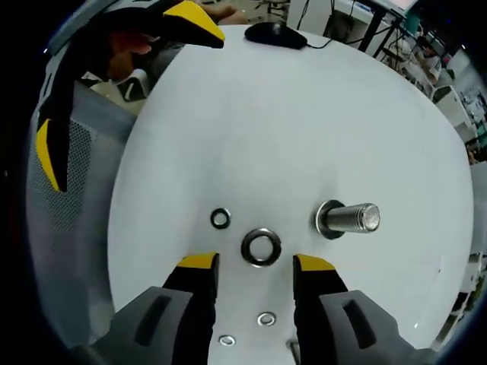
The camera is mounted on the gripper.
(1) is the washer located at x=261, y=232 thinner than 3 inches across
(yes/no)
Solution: yes
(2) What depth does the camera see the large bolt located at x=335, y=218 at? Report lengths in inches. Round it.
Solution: 4 inches
